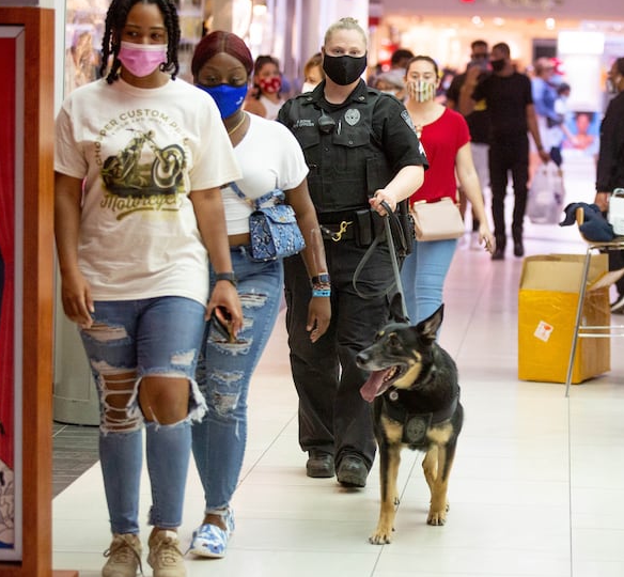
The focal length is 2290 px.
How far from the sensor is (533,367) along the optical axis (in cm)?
1182

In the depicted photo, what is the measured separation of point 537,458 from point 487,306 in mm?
7530

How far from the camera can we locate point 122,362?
6.11m

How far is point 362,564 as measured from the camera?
6.80 meters

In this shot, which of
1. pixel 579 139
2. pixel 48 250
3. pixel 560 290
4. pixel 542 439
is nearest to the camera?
pixel 48 250

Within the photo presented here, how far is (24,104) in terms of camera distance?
5.70 meters

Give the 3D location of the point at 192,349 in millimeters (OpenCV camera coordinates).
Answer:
(-316, 163, 6088)

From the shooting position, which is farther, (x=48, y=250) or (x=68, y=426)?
(x=68, y=426)

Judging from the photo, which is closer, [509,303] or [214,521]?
[214,521]

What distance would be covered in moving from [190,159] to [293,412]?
4.59 m

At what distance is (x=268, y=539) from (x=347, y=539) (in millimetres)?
249

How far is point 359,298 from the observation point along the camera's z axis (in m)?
8.05

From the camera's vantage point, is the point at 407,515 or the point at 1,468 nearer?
the point at 1,468

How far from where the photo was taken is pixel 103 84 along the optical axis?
19.9ft

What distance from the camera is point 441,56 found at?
43578 mm

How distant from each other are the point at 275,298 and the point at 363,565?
83 centimetres

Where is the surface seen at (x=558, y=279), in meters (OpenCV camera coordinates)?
(1.27, -0.05, 11.82)

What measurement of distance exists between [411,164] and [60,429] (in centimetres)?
256

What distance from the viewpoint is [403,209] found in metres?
8.18

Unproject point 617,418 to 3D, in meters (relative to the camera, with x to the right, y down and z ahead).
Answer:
(1.38, 0.59, 10.39)

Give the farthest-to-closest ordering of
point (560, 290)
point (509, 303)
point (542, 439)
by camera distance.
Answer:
point (509, 303)
point (560, 290)
point (542, 439)

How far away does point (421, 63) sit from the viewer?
35.4 feet

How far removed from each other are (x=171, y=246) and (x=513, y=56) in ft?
127
